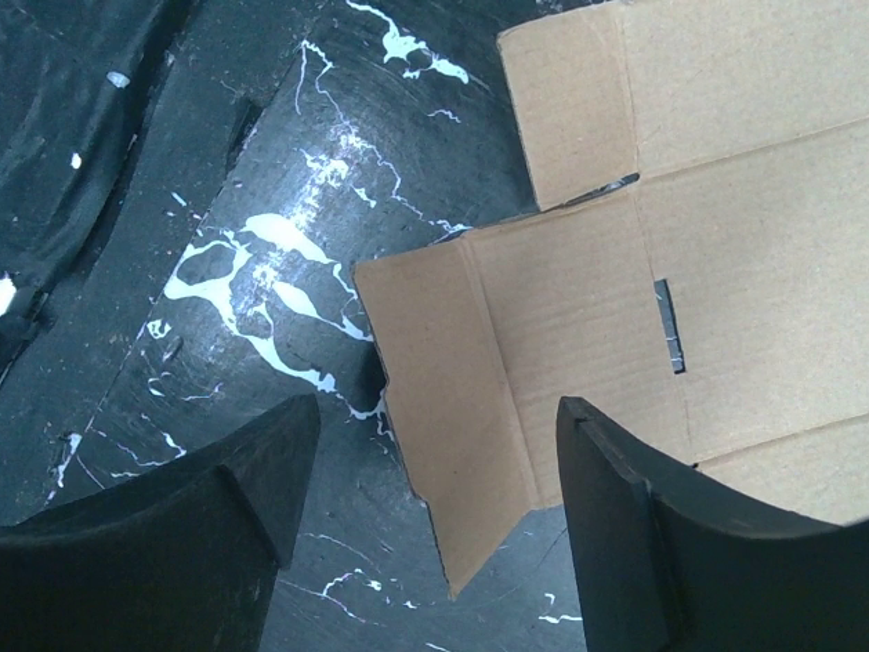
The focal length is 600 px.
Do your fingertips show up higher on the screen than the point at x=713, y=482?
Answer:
Yes.
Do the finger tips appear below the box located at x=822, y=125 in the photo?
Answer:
Yes.
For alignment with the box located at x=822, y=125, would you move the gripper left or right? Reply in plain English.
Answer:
Right, no doubt.
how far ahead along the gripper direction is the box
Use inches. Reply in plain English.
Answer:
Looks like 3.0 inches.
